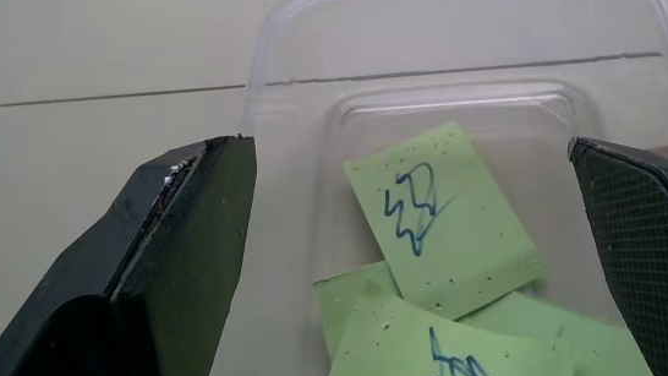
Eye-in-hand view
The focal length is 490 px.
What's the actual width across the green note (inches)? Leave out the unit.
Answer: 1.9
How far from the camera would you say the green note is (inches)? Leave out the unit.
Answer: 7.0
